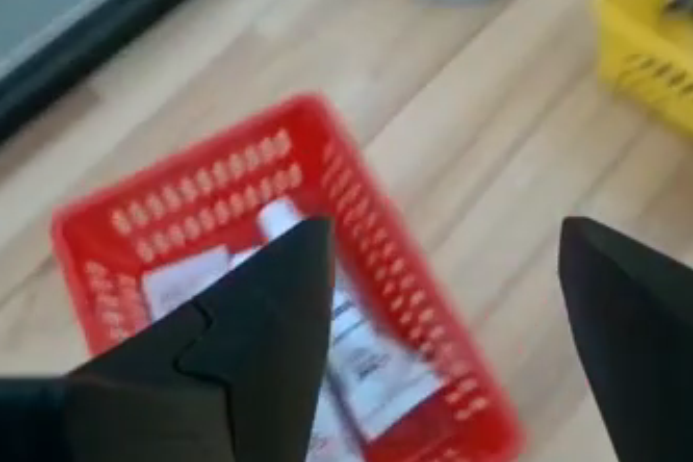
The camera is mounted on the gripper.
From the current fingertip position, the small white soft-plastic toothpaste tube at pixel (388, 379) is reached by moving 0.4 inches to the left, 4.7 inches down and 4.4 inches forward.
